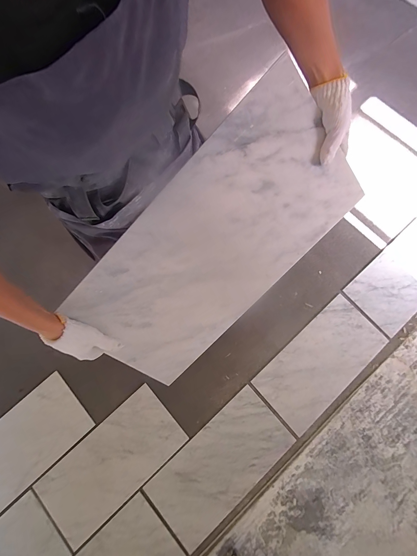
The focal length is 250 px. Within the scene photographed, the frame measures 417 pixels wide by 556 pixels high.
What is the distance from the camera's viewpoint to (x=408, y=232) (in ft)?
4.369

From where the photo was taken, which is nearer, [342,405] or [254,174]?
[254,174]

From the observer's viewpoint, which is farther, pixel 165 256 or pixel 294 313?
pixel 294 313

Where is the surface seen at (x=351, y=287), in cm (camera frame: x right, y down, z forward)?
(69.5, 4.4, 123.5)

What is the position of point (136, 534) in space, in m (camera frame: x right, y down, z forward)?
(-0.299, 1.062, 1.047)

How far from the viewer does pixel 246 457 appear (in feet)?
3.488

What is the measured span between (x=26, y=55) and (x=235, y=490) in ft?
4.480

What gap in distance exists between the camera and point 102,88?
0.194 meters

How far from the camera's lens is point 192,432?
3.685ft

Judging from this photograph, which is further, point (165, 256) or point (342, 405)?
point (342, 405)

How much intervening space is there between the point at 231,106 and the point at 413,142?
3.675ft

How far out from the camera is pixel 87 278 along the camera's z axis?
0.452m

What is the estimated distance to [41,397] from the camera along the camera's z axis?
3.715 feet

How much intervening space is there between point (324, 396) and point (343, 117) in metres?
1.112

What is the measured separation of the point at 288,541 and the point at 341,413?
1.814 feet

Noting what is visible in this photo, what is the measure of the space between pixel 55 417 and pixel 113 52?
135.6cm

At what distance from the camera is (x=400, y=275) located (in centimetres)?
122.8

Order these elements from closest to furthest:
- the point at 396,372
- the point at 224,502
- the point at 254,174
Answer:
the point at 254,174 < the point at 224,502 < the point at 396,372

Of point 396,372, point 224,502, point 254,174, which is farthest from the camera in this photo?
point 396,372

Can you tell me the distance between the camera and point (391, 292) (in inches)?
48.13

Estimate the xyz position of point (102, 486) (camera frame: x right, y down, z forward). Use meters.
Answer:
(-0.456, 0.893, 1.086)

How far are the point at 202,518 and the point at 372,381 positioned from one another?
94.1 cm

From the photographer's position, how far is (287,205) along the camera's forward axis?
0.493m
